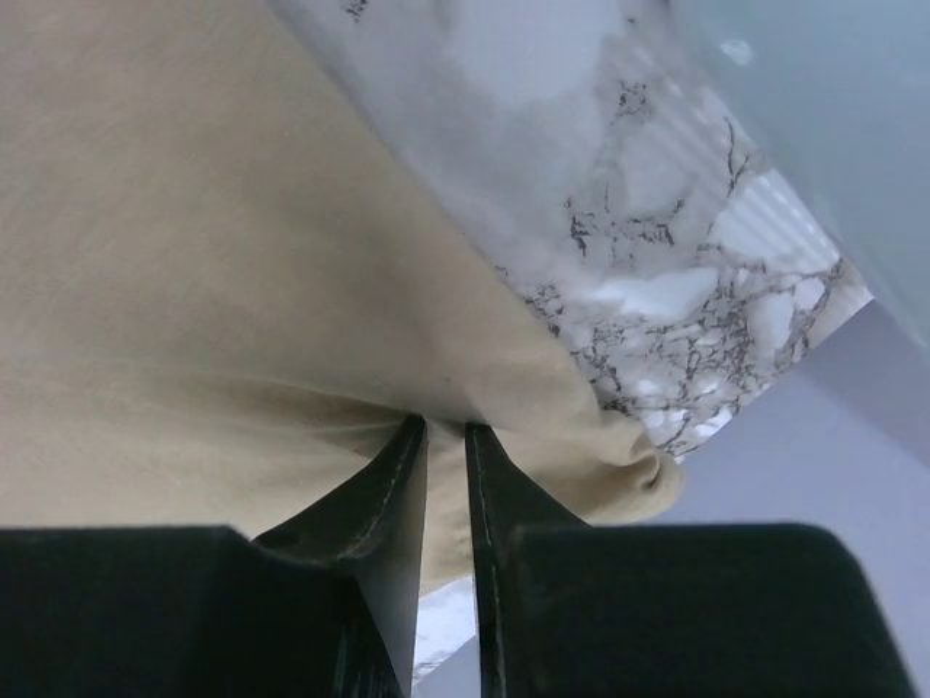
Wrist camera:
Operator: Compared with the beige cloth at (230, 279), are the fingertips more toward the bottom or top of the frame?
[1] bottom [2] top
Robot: 1
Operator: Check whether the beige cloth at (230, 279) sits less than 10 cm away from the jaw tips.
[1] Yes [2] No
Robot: 1
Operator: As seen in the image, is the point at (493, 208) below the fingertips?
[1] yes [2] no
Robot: 2
